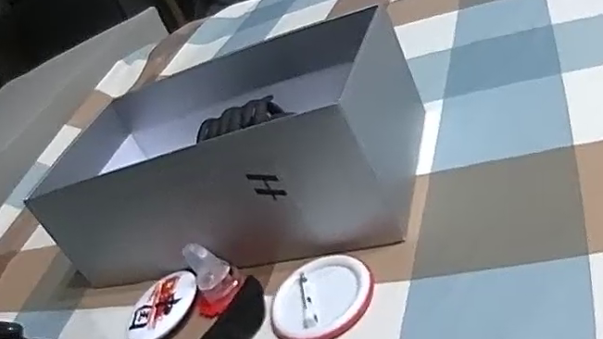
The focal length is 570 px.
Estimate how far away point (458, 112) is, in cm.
28.0
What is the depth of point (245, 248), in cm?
23.5
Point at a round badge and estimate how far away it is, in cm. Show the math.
Location: (320, 300)
Endpoints: (272, 327), (370, 273)
Size in the image = √((370 − 272)² + (327 − 273)²) = 112 px
True size ≈ 4.2 cm
Depth = focal length × true size / size in the image = 570 × 4.2 / 112 = 21.4 cm
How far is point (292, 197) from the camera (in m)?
0.21
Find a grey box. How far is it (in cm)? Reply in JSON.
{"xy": [320, 179], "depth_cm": 20.5}
